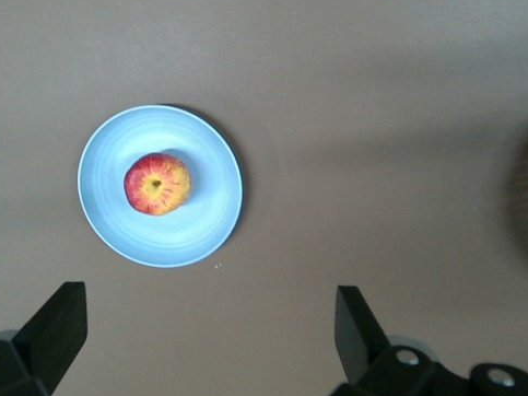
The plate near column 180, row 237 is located 36.8 cm from the end effector's fingertips.
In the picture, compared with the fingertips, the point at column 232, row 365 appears lower.
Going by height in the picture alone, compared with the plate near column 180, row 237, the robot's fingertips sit lower.
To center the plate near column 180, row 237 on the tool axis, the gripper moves 6.2 cm left and 7.8 cm down.
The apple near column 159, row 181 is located 31.5 cm from the end effector's fingertips.
